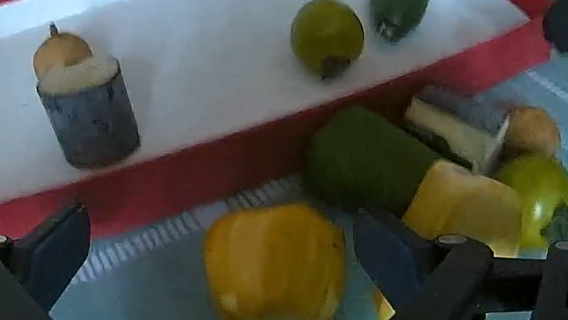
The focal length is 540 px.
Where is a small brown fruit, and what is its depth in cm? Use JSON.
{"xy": [61, 51], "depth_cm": 24.3}
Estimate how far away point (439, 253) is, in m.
0.096
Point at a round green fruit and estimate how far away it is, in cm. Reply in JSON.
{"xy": [328, 37], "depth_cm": 24.1}
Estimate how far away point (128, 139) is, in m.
0.214
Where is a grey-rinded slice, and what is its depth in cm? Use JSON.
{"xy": [458, 128], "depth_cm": 17.7}
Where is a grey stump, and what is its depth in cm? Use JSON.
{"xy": [88, 115], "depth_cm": 20.0}
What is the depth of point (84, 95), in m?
0.197
